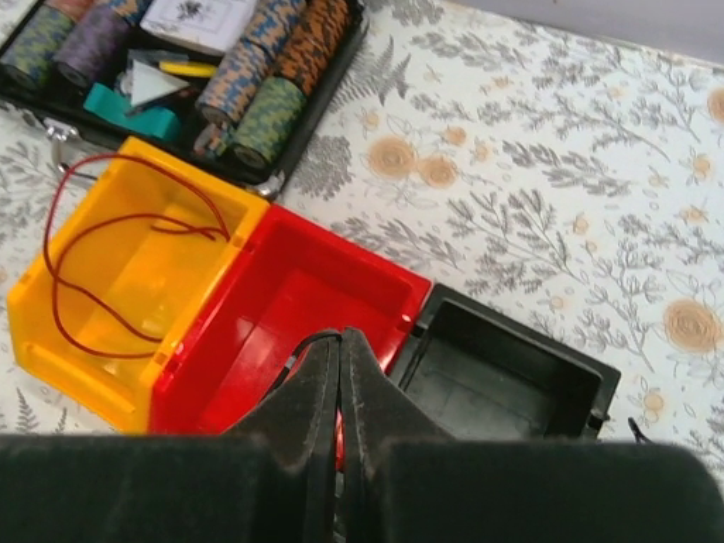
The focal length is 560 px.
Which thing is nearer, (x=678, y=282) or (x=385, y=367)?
(x=385, y=367)

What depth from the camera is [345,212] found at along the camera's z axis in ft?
1.489

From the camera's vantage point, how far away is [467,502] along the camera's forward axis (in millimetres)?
32

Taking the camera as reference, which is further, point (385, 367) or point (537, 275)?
point (537, 275)

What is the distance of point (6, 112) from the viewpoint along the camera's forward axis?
0.505 meters

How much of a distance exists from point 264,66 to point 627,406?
385mm

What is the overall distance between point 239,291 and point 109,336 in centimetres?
13.3

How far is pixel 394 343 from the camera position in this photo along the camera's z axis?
33.4 cm

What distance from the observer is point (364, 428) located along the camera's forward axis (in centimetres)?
8.1

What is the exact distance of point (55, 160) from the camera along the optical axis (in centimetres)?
46.4

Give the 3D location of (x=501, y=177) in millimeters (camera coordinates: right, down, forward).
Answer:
(115, -78, 459)

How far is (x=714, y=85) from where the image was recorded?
482mm

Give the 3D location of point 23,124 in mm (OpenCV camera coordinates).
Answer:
(-313, -136, 499)

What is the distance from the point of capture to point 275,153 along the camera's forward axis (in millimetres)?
438

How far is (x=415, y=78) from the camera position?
1.632ft

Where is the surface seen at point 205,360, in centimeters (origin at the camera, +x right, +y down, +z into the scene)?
(-10.3, 5.8, 36.1)

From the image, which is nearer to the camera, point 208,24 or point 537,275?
point 537,275

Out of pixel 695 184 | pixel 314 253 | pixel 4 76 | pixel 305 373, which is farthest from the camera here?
pixel 4 76

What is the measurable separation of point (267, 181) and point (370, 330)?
0.459 ft

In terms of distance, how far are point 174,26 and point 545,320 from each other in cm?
41.0

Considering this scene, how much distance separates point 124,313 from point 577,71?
0.436 meters

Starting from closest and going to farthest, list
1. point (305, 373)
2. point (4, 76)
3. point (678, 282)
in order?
point (305, 373), point (678, 282), point (4, 76)

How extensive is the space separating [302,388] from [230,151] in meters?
0.373
